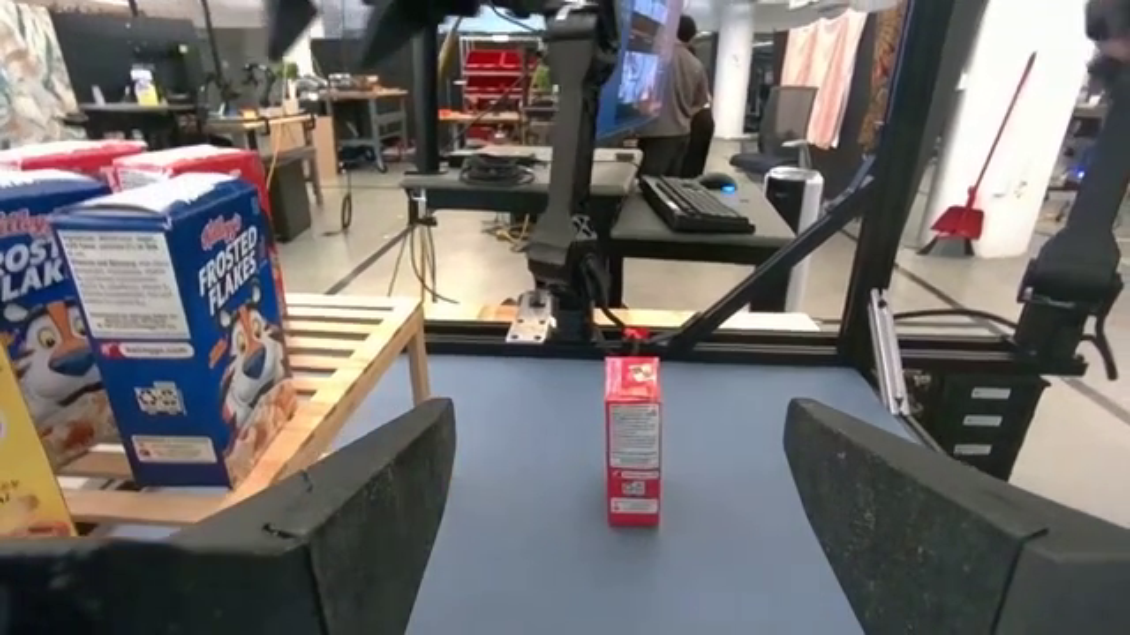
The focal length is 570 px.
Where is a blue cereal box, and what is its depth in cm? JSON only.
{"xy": [163, 244], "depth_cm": 20.2}
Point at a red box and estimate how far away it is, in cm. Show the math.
Pixel: (632, 413)
Edges: (633, 357), (633, 526)
Size in the image = 526 - 357 = 169 px
Physical size: about 13.4 cm
Depth = focal length * physical size / size in the image = 570 * 13.4 / 169 = 45.2 cm
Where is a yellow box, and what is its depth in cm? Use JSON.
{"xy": [32, 505], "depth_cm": 17.5}
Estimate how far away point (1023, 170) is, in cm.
356.2
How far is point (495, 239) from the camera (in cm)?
412.0
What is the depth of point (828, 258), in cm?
367.8
